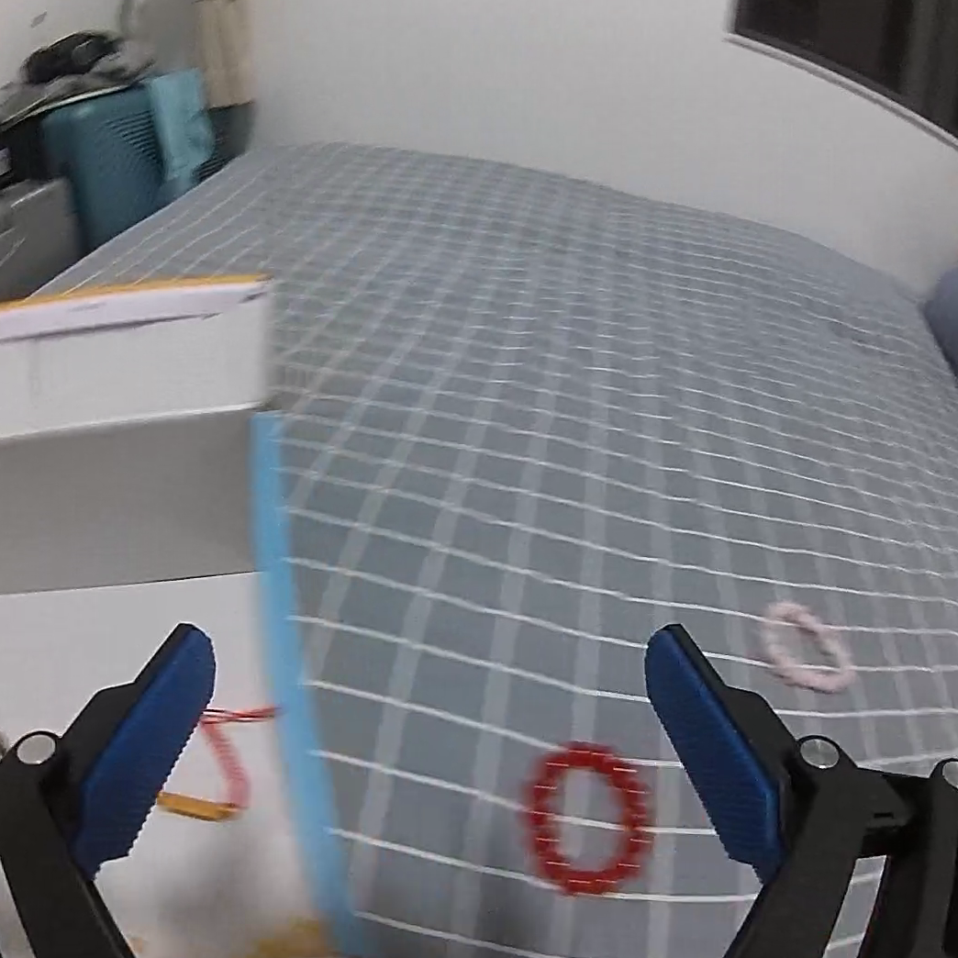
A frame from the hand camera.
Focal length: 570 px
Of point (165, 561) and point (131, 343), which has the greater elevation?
Point (131, 343)
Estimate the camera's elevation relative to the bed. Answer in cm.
Approximately 26.7 centimeters
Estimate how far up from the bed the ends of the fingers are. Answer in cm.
Approximately 15.5 centimeters
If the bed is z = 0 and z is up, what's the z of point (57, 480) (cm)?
Approximately 8.9 centimeters
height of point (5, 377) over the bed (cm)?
Approximately 4.2 centimeters
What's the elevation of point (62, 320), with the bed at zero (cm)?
Approximately 7.6 centimeters
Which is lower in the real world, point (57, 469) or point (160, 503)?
Point (160, 503)
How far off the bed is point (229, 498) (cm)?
Approximately 6.4 centimeters
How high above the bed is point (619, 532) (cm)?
Approximately 0.0 centimeters
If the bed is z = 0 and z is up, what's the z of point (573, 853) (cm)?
Approximately 0.0 centimeters
